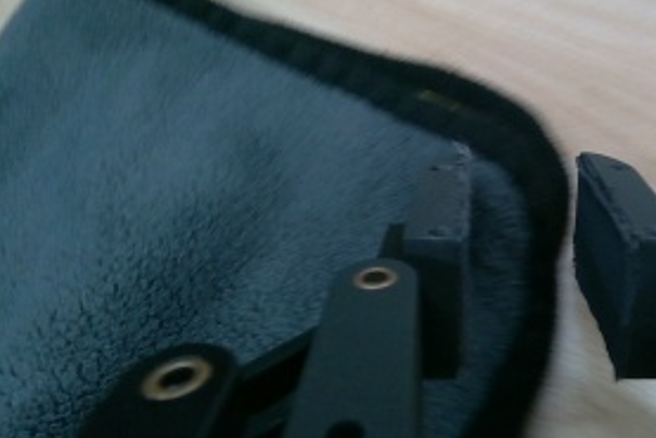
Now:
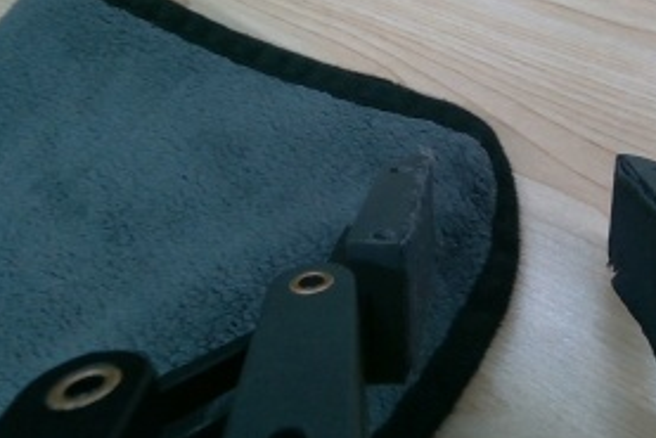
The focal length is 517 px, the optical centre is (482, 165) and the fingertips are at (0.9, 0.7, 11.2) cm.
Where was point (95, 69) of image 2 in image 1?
[117, 63]
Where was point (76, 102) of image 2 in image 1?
[99, 99]
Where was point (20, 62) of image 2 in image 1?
[37, 58]
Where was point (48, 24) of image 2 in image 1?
[64, 16]
